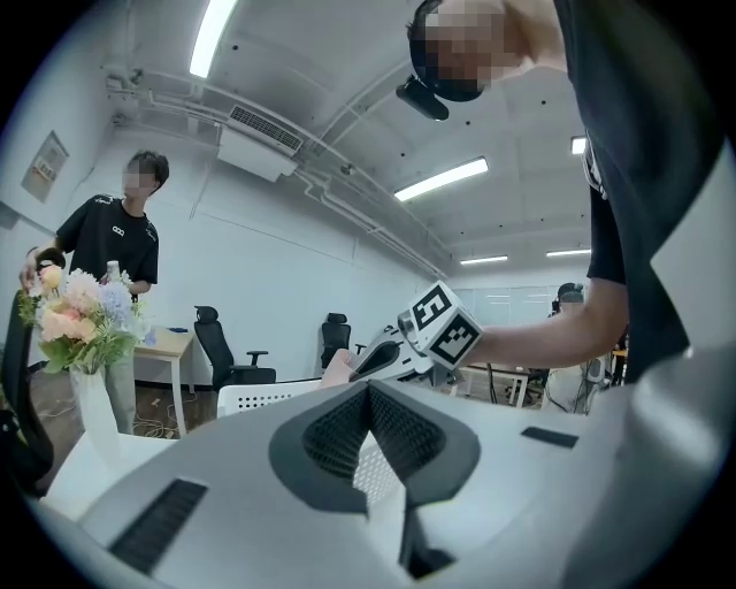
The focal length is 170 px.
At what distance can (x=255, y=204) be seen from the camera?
205.9 centimetres

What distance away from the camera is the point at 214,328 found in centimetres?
143.3

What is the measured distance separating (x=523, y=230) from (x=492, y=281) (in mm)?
1791

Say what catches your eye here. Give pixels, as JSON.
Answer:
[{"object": "cup", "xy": [338, 369]}]

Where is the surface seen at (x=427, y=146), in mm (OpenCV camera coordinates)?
(919, -2254, 2086)

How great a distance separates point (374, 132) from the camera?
6.416 ft

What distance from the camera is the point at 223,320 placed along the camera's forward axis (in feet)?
5.939

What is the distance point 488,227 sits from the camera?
3928mm

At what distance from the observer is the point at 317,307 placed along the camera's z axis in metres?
2.785

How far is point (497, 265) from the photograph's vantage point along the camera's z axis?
469.1 centimetres

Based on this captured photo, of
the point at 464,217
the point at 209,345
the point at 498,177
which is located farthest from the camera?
the point at 464,217

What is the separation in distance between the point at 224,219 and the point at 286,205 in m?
0.952

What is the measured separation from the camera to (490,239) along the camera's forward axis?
4130 millimetres

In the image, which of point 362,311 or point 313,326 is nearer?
point 313,326

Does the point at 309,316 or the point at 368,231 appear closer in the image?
the point at 309,316

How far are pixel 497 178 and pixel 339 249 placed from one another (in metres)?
3.217

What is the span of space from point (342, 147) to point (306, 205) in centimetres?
109.7

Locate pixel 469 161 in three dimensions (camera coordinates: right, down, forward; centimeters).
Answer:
(112.5, -145.8, 145.6)
